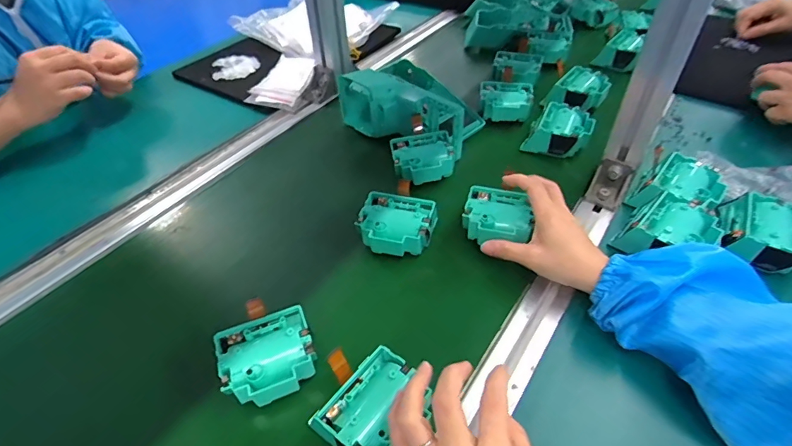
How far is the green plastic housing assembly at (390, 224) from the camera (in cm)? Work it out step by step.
Edge pixels: (354, 223), (436, 223)
Physical size ≈ 8.6 cm
Apparent size = 436 − 354 = 82 px
Focal length ≈ 450 px
Distance = focal length × physical size / apparent size = 450 × 8.6 / 82 = 47.2 cm
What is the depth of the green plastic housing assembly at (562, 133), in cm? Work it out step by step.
Edge pixels: (520, 150), (595, 120)
Physical size ≈ 10.7 cm
Apparent size = √((595 − 520)² + (150 − 120)²) = 81 px
Distance = focal length × physical size / apparent size = 450 × 10.7 / 81 = 59.4 cm
